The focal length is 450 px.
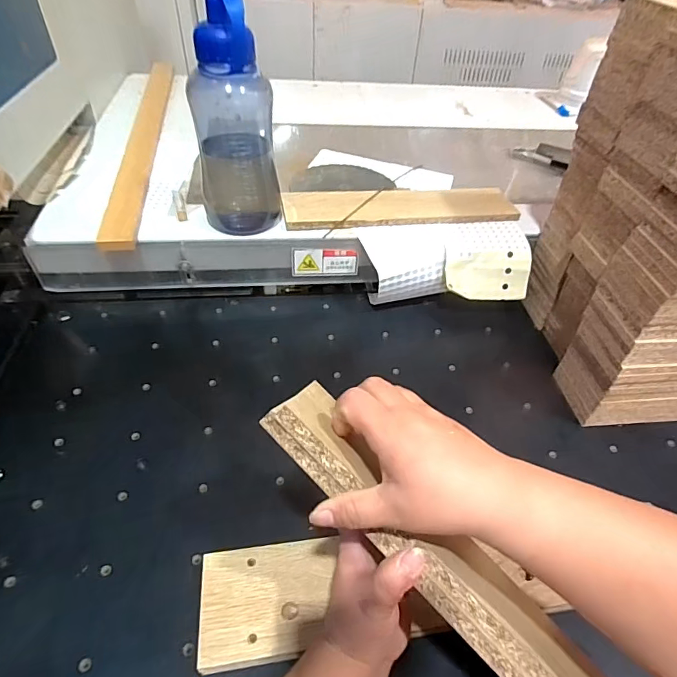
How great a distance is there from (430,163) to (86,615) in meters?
0.86

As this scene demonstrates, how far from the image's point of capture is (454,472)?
0.845ft

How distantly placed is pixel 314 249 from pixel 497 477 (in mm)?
475

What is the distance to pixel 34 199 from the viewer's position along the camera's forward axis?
2.279 feet

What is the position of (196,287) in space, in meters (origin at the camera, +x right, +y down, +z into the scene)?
(-0.216, -0.075, 0.698)

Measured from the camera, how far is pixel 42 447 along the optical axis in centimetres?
51.1

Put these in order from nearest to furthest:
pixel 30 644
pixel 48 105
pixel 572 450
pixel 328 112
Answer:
1. pixel 30 644
2. pixel 572 450
3. pixel 48 105
4. pixel 328 112

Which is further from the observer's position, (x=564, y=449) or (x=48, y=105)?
(x=48, y=105)

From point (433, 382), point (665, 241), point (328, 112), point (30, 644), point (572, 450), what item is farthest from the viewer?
point (328, 112)

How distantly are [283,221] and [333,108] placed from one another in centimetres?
46.0

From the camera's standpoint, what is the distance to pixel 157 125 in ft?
2.83

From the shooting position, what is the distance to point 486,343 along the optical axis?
68.0cm

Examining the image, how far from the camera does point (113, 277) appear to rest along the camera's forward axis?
67.9cm

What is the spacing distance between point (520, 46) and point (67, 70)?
6.932ft

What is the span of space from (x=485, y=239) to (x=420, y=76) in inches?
72.93

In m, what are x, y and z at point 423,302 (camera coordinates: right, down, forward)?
(0.140, -0.057, 0.732)

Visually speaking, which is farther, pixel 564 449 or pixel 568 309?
pixel 568 309

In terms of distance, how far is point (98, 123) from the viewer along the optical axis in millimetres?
849

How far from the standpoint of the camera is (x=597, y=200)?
553mm

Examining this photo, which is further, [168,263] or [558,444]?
[168,263]

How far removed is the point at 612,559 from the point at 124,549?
16.38 inches

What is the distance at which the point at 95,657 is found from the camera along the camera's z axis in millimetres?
369

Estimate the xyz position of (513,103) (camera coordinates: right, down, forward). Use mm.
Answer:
(423, -563, 1094)
